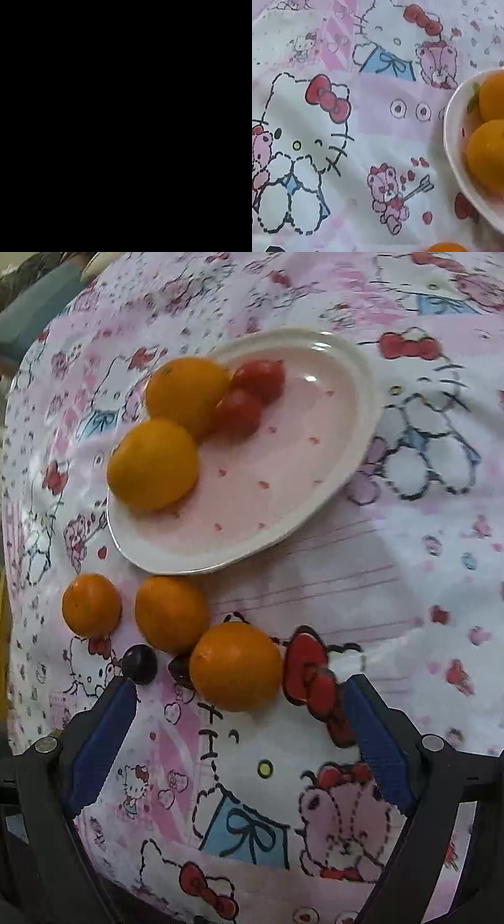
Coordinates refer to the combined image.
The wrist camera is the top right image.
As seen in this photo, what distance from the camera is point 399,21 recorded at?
31.0 cm

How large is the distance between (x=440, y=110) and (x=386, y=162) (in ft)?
0.240

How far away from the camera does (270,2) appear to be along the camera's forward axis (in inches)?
11.77

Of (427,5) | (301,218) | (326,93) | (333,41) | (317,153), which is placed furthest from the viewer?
(427,5)

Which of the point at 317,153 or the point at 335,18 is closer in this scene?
the point at 317,153

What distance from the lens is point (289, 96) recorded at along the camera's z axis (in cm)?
23.1

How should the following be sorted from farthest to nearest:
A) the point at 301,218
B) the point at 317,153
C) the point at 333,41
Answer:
the point at 333,41, the point at 317,153, the point at 301,218

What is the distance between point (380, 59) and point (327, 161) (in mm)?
113

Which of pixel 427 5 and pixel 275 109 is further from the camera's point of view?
pixel 427 5

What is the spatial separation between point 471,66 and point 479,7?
0.115 metres

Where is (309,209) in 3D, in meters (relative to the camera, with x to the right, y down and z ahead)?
(-0.048, 0.056, 0.191)

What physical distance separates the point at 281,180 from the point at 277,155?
22mm

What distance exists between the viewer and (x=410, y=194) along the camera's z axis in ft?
0.689

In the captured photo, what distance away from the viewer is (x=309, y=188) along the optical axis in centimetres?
20.1

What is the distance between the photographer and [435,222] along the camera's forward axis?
0.202 m

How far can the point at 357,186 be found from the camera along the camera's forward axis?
205 millimetres

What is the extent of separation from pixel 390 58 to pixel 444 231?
0.166m

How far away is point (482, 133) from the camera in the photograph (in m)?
0.211

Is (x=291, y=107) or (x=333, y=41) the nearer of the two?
(x=291, y=107)

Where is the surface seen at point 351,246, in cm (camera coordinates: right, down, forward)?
(-1.9, 8.1, 18.5)

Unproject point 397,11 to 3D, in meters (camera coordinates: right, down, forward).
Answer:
(0.021, -0.135, 0.319)

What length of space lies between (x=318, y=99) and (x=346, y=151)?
5.1cm

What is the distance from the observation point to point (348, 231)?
0.192m
